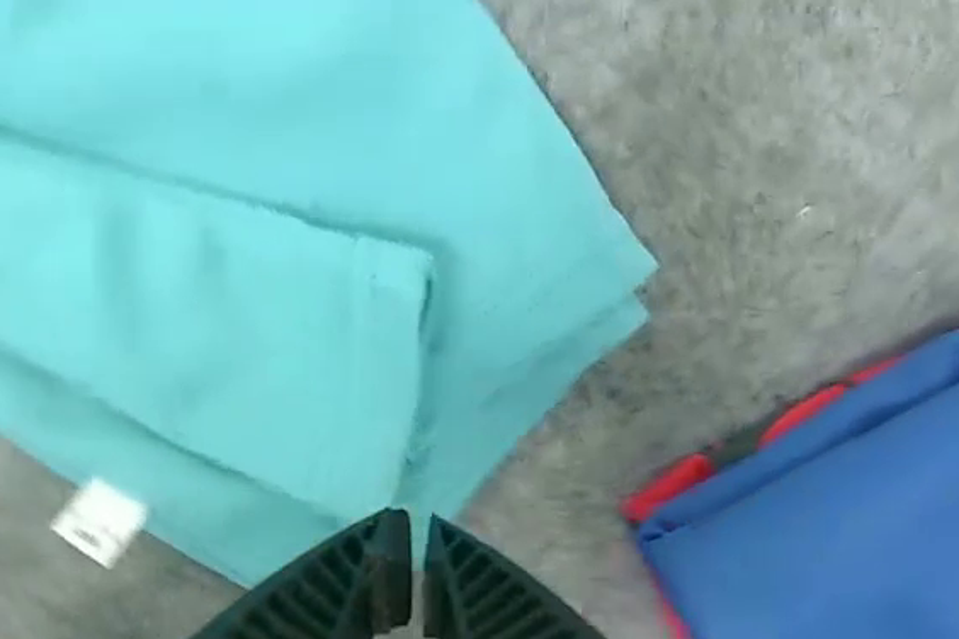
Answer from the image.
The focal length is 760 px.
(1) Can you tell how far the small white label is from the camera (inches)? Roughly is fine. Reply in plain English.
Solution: I'd say 7 in.
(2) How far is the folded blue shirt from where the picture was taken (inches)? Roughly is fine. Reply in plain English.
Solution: Around 8 in.
